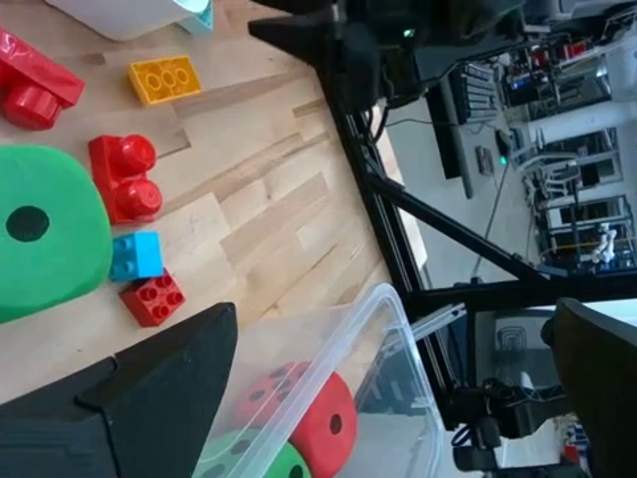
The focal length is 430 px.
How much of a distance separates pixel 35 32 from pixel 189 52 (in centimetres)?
13.8

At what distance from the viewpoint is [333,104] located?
0.624 meters

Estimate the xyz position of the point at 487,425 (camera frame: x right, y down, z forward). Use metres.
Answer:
(0.303, 0.333, 0.740)

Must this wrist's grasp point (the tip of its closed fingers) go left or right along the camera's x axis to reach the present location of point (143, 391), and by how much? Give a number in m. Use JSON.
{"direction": "left", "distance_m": 0.047}

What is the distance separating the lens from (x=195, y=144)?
0.404 meters

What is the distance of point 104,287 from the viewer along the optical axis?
313 millimetres

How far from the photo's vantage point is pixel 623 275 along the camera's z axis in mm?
536

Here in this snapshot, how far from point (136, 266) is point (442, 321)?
0.491 m

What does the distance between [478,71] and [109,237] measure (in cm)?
109.7

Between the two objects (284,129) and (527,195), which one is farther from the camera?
(527,195)

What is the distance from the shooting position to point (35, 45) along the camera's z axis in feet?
0.992

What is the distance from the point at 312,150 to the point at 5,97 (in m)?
0.345

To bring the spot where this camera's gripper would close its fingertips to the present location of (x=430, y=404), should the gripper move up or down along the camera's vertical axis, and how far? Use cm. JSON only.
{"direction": "down", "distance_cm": 13.3}

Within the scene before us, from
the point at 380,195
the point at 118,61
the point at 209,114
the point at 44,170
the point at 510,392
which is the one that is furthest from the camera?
the point at 510,392

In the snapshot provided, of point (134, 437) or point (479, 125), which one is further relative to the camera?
point (479, 125)

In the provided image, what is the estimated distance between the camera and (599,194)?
176.86 inches

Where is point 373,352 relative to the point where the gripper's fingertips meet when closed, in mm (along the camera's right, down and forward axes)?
(33, 85, 285)

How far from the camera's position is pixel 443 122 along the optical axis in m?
0.989

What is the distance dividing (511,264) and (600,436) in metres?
0.566

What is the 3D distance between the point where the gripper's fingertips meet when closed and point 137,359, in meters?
0.059

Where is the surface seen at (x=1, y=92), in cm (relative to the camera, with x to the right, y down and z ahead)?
(-19.2, -9.0, 27.8)

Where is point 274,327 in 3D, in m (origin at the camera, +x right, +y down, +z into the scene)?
(-0.044, 0.091, 0.446)

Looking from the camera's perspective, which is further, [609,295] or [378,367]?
[609,295]

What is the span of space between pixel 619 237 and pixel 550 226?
710mm

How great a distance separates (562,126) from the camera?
180.47 inches

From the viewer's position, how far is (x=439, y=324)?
65.9cm

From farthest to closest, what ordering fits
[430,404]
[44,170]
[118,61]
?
[430,404] > [118,61] > [44,170]
